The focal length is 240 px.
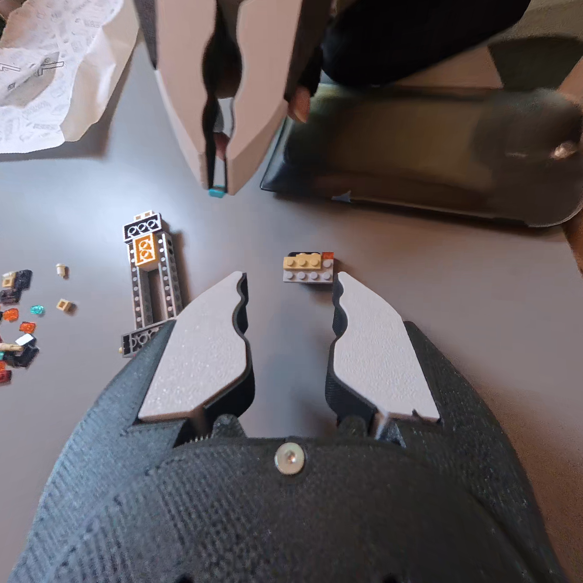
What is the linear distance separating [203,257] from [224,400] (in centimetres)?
14.8

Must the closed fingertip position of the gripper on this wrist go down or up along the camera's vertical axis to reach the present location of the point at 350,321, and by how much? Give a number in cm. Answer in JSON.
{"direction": "down", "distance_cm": 2.0}

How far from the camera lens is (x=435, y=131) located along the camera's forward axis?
0.585 ft

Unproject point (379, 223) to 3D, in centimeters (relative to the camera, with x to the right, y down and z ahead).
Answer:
(6.4, -5.0, 17.8)

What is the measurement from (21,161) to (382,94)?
36.5 cm

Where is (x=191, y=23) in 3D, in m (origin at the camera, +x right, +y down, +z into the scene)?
(-0.046, -0.123, 0.112)

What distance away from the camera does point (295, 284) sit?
17.5 cm

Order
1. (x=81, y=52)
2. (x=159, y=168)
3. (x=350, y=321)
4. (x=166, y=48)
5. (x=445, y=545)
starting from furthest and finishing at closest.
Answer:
(x=81, y=52) > (x=159, y=168) > (x=166, y=48) > (x=350, y=321) > (x=445, y=545)

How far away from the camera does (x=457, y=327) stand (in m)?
0.151

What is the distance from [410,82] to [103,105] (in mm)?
298

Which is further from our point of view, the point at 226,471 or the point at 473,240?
the point at 473,240

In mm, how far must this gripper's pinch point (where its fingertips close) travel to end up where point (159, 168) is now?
180

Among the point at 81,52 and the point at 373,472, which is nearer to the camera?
the point at 373,472

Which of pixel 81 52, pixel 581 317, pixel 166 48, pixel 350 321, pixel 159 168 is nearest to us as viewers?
pixel 350 321

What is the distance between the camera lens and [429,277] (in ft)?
0.531

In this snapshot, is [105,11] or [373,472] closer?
[373,472]

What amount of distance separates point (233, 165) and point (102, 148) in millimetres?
207

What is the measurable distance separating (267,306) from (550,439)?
0.570 ft

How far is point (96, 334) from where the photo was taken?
189 millimetres

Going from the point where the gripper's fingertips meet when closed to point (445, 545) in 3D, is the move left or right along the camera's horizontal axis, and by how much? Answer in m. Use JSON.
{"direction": "right", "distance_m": 0.026}

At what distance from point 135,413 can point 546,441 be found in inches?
7.57

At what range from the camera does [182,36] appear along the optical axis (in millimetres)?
113

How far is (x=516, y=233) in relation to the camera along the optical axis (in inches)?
6.33

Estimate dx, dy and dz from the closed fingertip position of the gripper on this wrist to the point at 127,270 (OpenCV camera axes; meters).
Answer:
(-0.134, -0.008, 0.056)

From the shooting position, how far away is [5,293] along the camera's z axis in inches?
8.22

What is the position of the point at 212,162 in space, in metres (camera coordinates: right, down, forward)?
(-0.044, -0.072, 0.137)

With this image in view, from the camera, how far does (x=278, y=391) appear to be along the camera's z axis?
157mm
